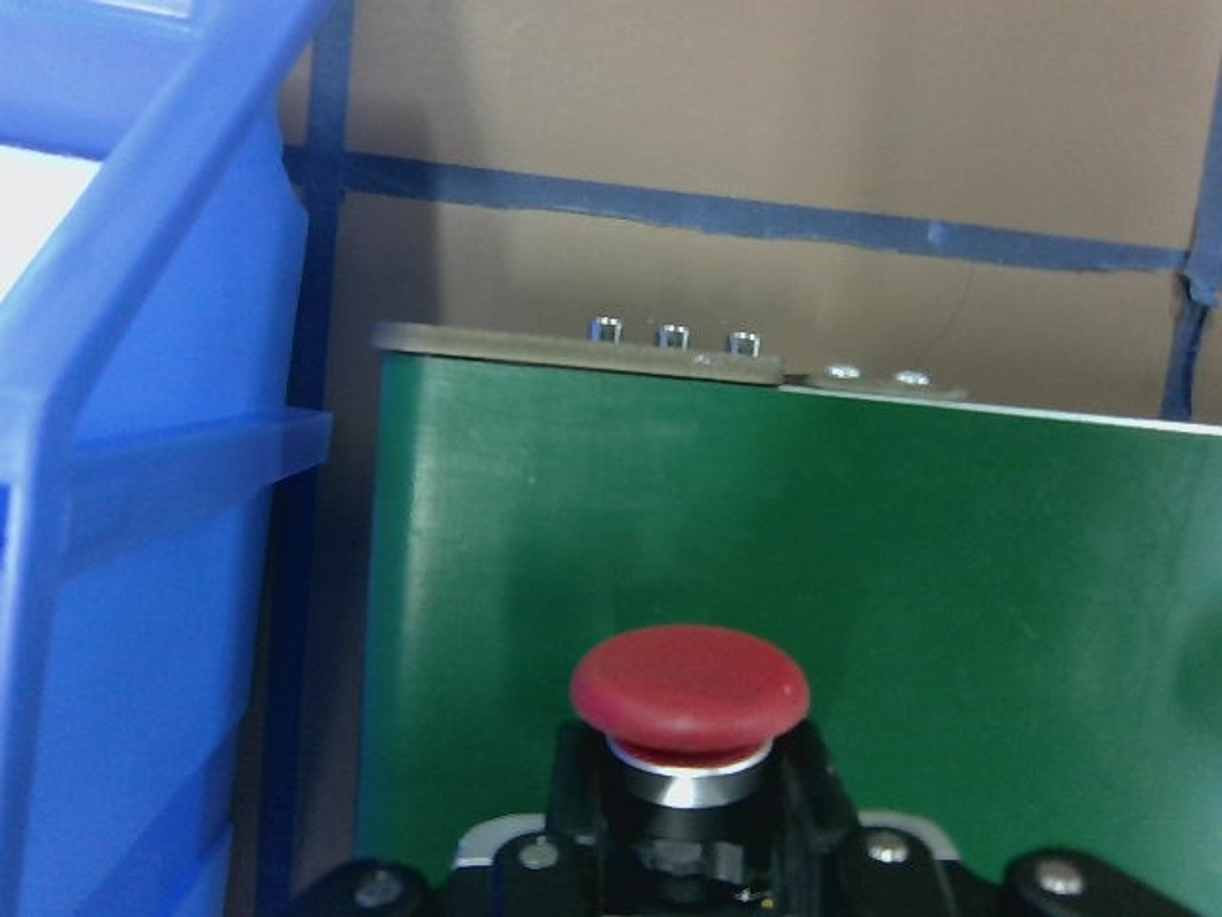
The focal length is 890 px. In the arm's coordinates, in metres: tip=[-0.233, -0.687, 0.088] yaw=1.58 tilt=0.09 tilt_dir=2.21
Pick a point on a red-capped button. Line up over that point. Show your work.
Red-capped button: pixel (690, 696)
Where the gripper would land: (684, 779)
Error right in the picture ≈ -0.003 m
Error up in the picture ≈ 0.024 m
Picture right, in the arm's axes = (cos(yaw), sin(yaw)) = (cos(1.58), sin(1.58)) = (-0.009, 1.000)
Picture up, in the arm's axes = (-sin(yaw), cos(yaw)) = (-1.000, -0.009)
Move = error right × picture right + error up × picture up = -0.003 × (-0.009, 1.000) + 0.024 × (-1.000, -0.009) = (-0.024, -0.003) m
Target = tip + move = (-0.233, -0.687) + (-0.024, -0.003) = (-0.257, -0.690) m
Length of the move = √((-0.024)² + (-0.003)²) = 0.024 m
Lined up before the move (within 0.02 m)? 0.024 ≥ 0.02, so no
